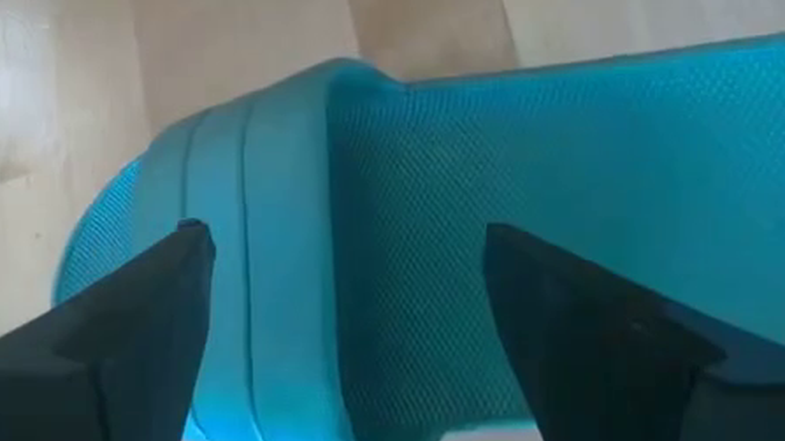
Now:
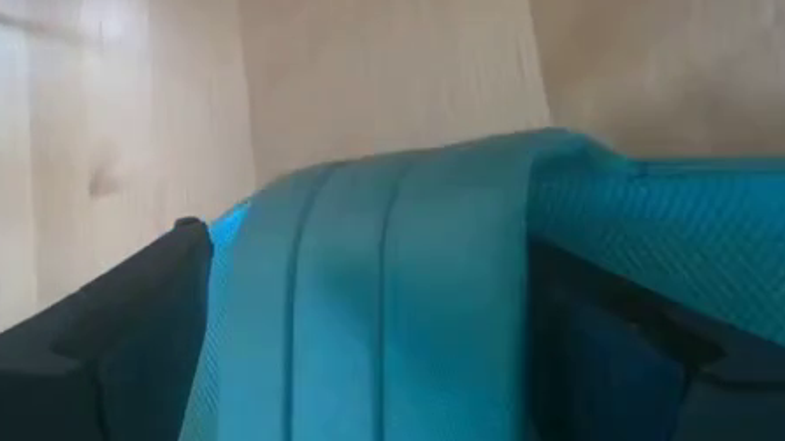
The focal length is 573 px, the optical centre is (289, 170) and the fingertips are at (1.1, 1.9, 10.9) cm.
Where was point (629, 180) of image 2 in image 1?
[399, 96]
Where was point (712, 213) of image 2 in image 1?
[446, 112]
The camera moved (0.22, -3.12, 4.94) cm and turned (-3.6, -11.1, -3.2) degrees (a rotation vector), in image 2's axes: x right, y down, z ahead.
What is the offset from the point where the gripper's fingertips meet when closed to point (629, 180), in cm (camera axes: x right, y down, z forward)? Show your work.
Match in image 1: (399, 96)
Lens distortion: small
With the camera's turn undone = (399, 96) rotated by (3.6, 11.1, 3.2) degrees = (527, 63)
Parallax in y = 63 - 180 = -117 px
Pixels from centre = 63 - 170 = -107 px
Depth = (focal length × move down - pixels from centre × move ahead) / parallax = (573 × (-3.12) - (-107) × 4.94) / (-117) = (-1787.76 - (-528.58)) / (-117) = -1259.18 / (-117) = 10.8 cm
Right of the camera = (x - centre x) × depth / focal length = (629 - 289) × 10.8 / 573 = 6.4 cm
Down from the camera = (y - centre y) × depth / focal length = (180 - 170) × 10.8 / 573 = 0.2 cm
From the fingertips = (right, down, depth) - fingertips = (6.4, 0.2, 10.8) - (1.1, 1.9, 10.9) = (5.3, -1.7, -0.1) cm
Is that point where the fingertips would close? no
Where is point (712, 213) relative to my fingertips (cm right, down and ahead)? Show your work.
Match in image 1: (446, 112)
Lens distortion: small
With the camera's turn undone = (446, 112) rotated by (3.6, 11.1, 3.2) degrees = (580, 82)
Parallax in x = 580 - 712 = -132 px
Pixels from centre = 580 - 289 = 291 px
Depth = (focal length × move right - pixels from centre × move ahead) / parallax = (573 × 0.22 - 291 × 4.94) / (-132) = (126.06 - 1437.54) / (-132) = -1311.48 / (-132) = 9.9 cm
Right of the camera = (x - centre x) × depth / focal length = (712 - 289) × 9.9 / 573 = 7.3 cm
Down from the camera = (y - centre y) × depth / focal length = (213 - 170) × 9.9 / 573 = 0.7 cm
From the fingertips = (right, down, depth) - fingertips = (7.3, 0.7, 9.9) - (1.1, 1.9, 10.9) = (6.2, -1.2, -1.0) cm
Is that point where the fingertips would close? no
